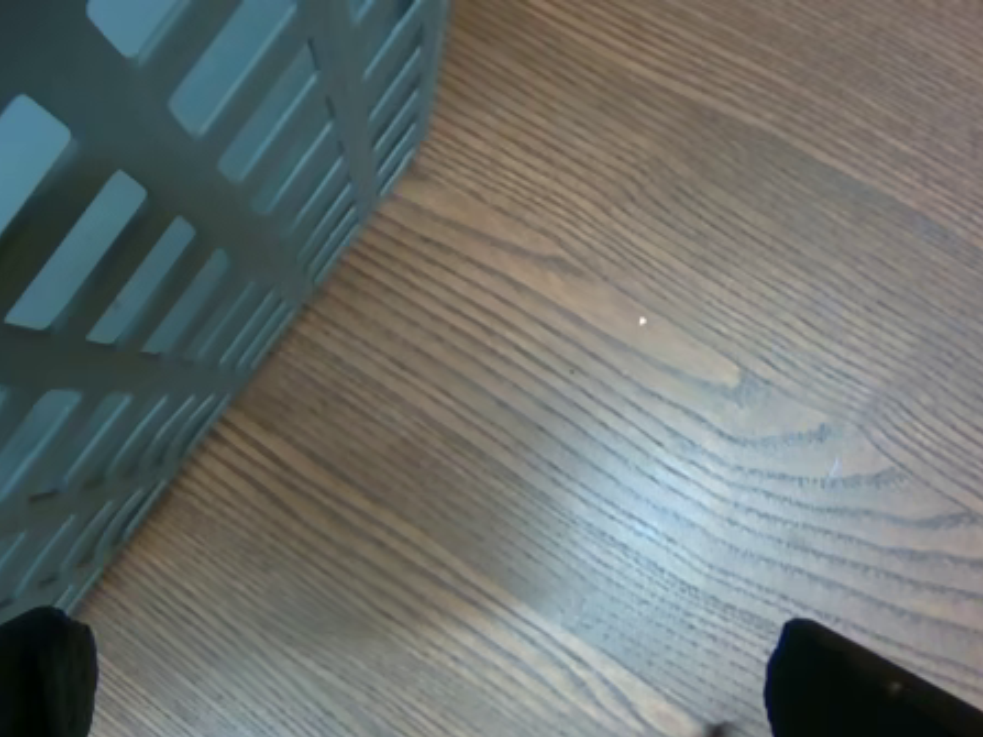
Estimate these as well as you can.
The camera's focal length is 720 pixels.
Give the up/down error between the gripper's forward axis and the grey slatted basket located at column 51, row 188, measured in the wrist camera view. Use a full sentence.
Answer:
In the tool frame, the grey slatted basket's up/down displacement from the approach line is 5.4cm up.
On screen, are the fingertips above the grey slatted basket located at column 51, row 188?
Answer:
No.
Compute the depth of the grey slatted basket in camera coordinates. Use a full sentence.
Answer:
The image puts the grey slatted basket at a depth of 10.3cm.
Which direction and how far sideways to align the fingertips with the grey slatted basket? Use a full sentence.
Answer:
With respect to the gripper tips, the lateral displacement of the grey slatted basket is 5.3cm to the left.
